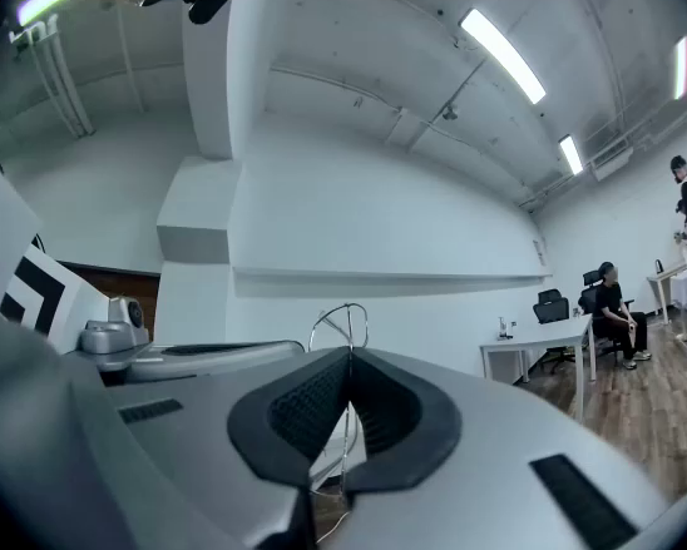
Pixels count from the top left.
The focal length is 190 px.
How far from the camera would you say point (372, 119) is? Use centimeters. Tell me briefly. The distance from the camera to point (372, 119) is 156.6 cm.
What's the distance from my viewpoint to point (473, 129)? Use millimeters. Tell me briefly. The range from the camera to point (473, 129) is 1716 mm.
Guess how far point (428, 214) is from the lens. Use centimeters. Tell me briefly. In this image, the depth of point (428, 214) is roughly 166.2 cm.
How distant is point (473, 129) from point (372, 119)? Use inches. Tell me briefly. Measured point to point, point (372, 119) and point (473, 129) are 55.9 in apart.
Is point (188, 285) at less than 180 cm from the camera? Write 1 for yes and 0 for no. 1
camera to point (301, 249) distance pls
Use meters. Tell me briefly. Point (301, 249) has a depth from the camera of 1.151 m.
